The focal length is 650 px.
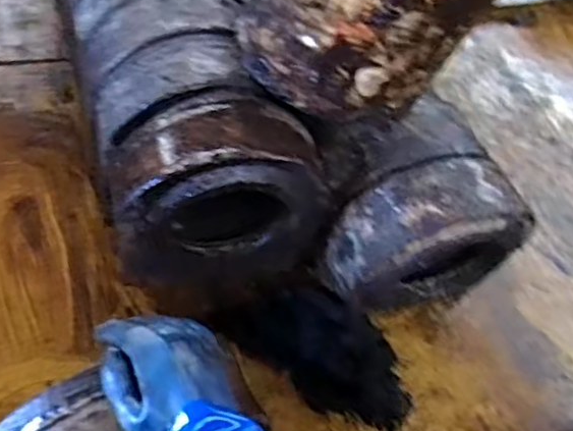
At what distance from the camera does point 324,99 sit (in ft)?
2.789

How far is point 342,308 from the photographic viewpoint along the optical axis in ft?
3.136

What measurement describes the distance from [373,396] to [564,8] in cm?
112.4

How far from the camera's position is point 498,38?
5.127ft

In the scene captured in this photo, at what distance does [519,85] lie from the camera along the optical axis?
1477mm

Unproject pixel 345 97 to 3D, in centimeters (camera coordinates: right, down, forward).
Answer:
(6.8, -15.0, 83.7)

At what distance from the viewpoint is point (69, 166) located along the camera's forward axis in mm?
1072

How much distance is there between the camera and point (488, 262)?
1017 millimetres

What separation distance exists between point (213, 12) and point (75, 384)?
0.584 meters

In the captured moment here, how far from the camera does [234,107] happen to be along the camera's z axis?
82.0 centimetres

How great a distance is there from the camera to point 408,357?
3.360ft

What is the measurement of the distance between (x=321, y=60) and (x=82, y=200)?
475 mm

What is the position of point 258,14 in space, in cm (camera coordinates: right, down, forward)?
(-3.9, -26.0, 83.4)

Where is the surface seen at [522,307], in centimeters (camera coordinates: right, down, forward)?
(35.4, 13.6, 114.6)

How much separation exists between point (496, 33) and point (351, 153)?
82.2 cm

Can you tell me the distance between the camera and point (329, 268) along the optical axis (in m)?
0.996

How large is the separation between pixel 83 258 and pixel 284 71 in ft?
1.392

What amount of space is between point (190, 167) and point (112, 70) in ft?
0.726
